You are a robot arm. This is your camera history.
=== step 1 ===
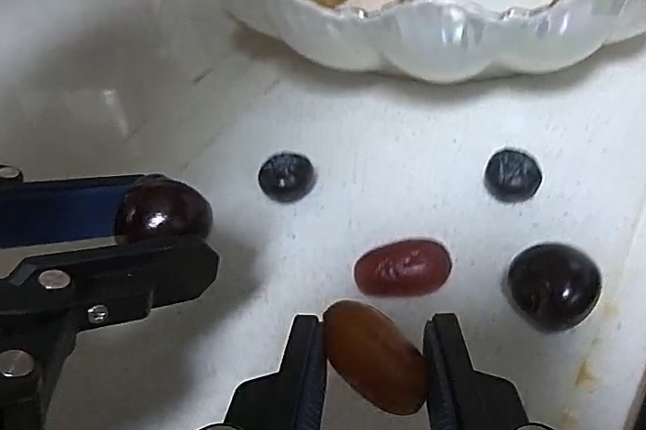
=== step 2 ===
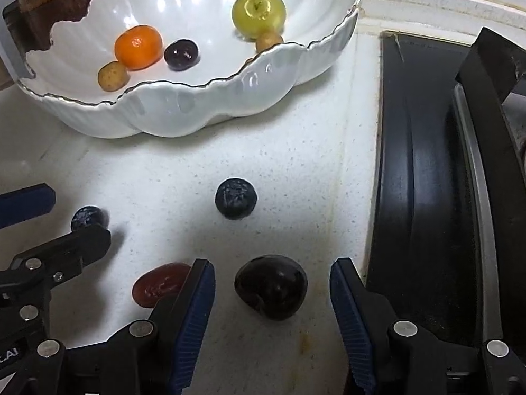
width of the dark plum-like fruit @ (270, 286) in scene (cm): 2.9
